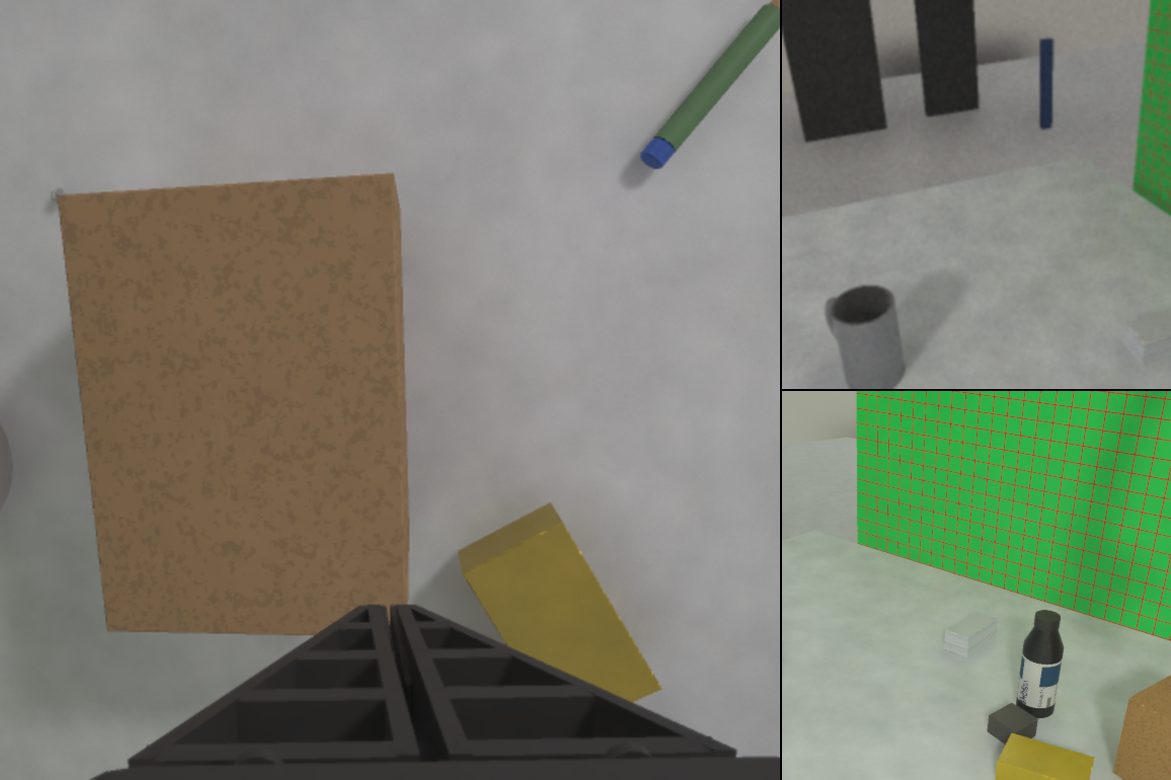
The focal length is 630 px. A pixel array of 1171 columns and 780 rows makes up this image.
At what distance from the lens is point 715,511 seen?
11.90 inches

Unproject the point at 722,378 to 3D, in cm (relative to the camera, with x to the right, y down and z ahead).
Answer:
(14.8, -0.5, 29.2)

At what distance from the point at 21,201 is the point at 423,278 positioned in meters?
0.197

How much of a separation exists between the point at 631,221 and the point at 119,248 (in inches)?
8.36

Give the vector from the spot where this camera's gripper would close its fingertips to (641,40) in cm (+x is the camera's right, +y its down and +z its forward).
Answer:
(10.5, -19.0, 15.2)

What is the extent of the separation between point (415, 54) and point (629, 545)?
0.803 feet

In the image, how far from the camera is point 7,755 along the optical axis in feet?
1.121

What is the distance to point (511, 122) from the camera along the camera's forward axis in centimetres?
27.7

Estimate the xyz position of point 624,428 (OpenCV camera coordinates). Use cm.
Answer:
(10.8, 1.8, 29.7)

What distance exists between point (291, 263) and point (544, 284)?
137 millimetres

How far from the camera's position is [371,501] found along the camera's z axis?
0.676ft

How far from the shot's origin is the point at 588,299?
0.945 ft

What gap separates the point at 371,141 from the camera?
280mm

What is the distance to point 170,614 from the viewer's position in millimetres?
216

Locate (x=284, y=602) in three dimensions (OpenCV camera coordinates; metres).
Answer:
(-0.037, 0.073, 0.213)

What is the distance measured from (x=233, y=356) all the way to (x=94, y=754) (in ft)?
0.922

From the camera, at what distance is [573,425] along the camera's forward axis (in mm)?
298

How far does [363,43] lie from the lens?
0.895ft

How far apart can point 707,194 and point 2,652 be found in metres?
0.421
